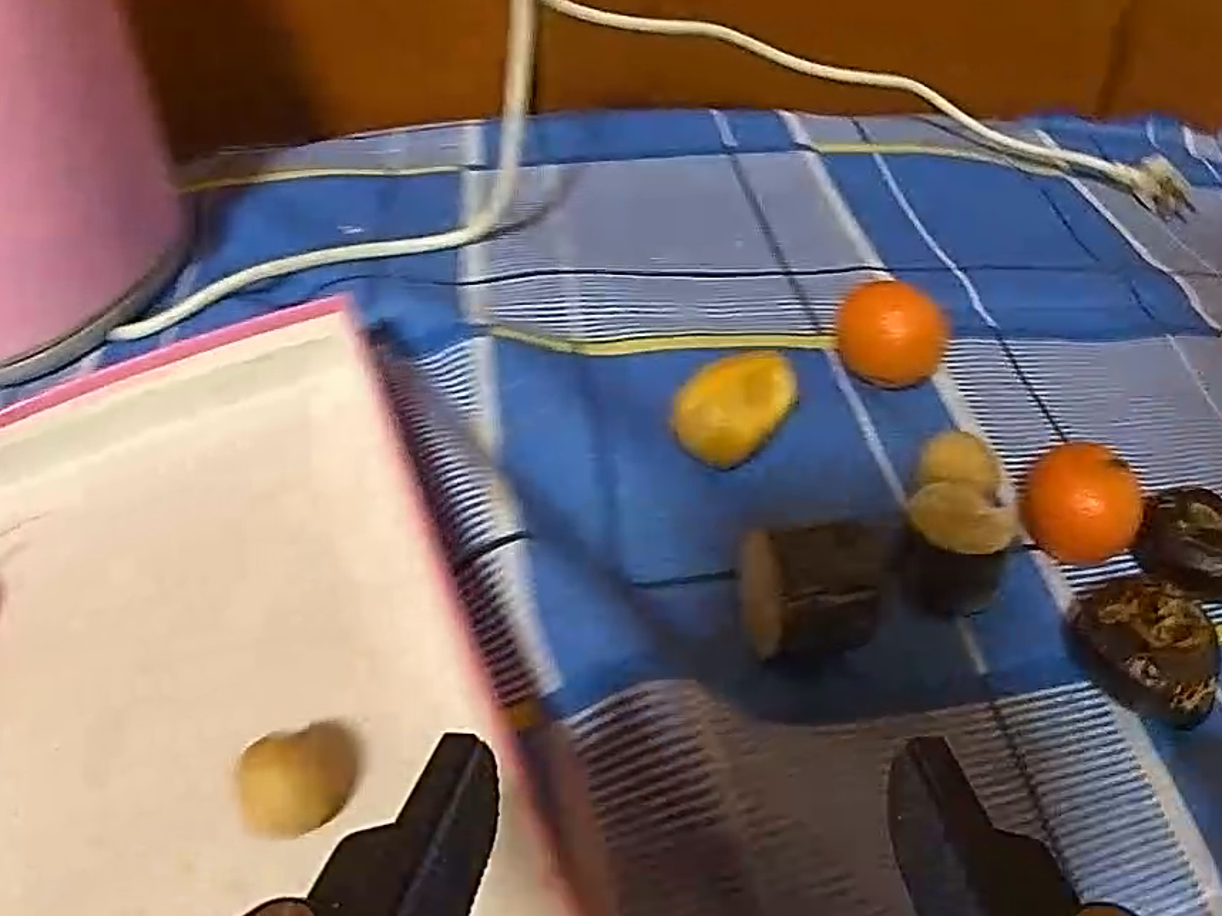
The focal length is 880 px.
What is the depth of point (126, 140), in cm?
27.5
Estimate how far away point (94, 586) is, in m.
0.22
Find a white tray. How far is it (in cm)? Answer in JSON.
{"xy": [201, 540], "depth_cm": 23.8}
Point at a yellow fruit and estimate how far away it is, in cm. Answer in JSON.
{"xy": [732, 399], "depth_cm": 26.4}
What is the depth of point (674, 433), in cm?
28.4
